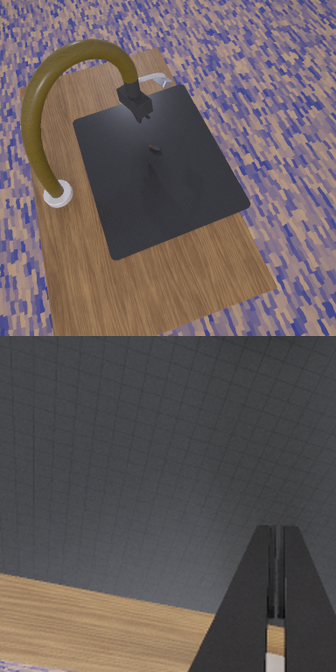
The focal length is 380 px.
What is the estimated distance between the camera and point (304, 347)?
0.533ft

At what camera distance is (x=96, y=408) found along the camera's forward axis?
217 millimetres

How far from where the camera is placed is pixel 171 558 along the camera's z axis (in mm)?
305

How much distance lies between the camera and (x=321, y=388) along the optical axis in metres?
0.175

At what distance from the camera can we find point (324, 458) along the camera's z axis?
0.207 m
